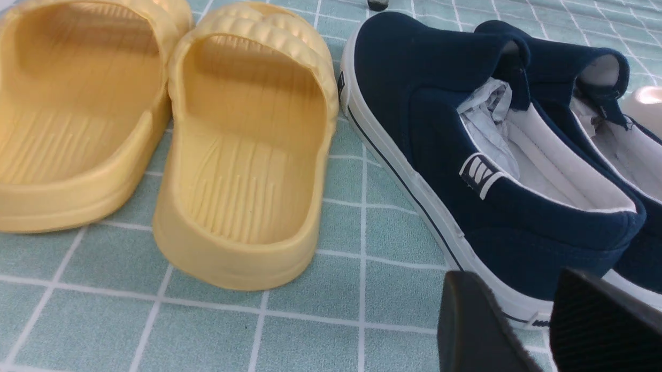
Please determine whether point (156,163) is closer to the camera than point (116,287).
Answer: no
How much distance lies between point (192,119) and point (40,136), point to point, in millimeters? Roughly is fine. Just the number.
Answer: 80
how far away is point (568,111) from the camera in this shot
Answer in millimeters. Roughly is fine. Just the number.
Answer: 276
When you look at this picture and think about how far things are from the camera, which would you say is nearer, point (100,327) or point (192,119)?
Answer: point (100,327)
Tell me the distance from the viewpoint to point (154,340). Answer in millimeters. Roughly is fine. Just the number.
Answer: 210
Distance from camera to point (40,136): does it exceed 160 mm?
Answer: yes
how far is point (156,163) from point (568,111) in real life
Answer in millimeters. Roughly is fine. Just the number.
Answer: 239
